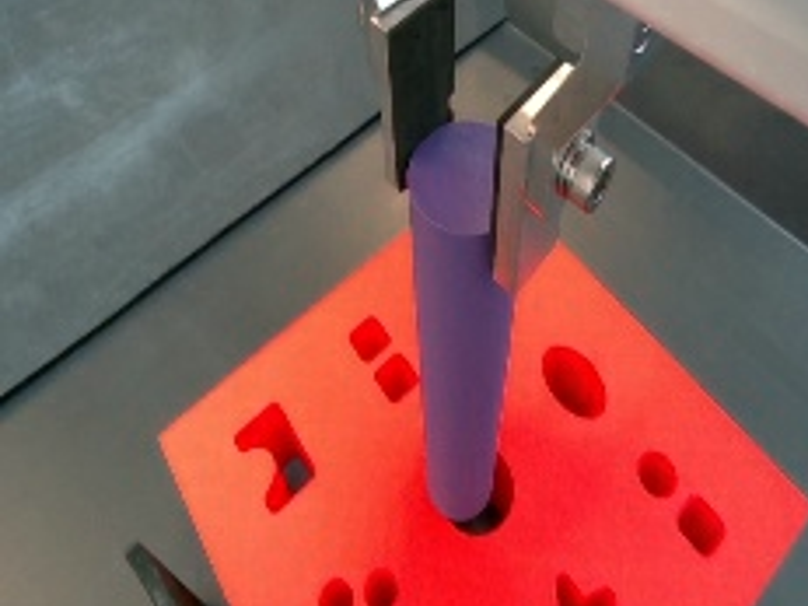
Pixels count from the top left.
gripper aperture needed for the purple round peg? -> Close to 1 in.
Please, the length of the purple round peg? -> My estimate is 5 in.
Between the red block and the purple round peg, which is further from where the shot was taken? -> Looks like the red block.
